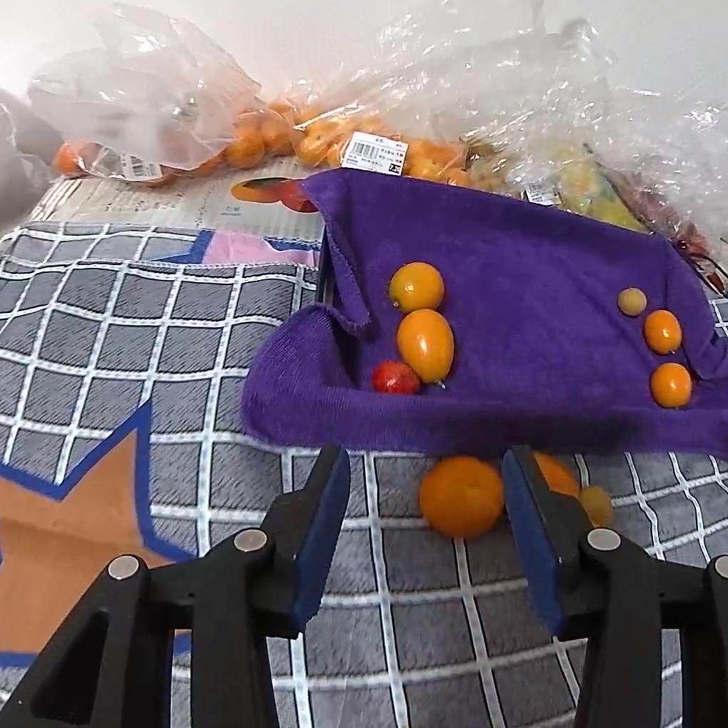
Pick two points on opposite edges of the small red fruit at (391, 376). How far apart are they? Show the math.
Real size ≈ 2.4 cm
Edge pixels: (372, 375), (419, 379)
Size in pixels = √((419 - 372)² + (379 - 375)²) = 47 px
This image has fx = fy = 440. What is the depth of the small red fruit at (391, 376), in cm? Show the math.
Distance from the camera = focal length × real size / size in pixels = 440 × 2.4 / 47 = 22.5 cm
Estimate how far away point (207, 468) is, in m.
0.184
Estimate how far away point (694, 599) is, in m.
0.061
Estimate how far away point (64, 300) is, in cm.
20.8
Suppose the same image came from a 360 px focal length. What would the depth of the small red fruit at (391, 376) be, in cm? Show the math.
Distance from the camera = focal length × real size / size in pixels = 360 × 2.4 / 47 = 18.4 cm
